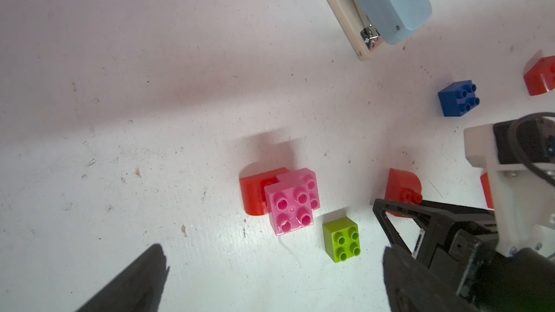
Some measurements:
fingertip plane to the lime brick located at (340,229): 10 centimeters
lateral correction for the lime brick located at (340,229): Right
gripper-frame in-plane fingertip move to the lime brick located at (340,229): Right 7 centimeters, down 10 centimeters
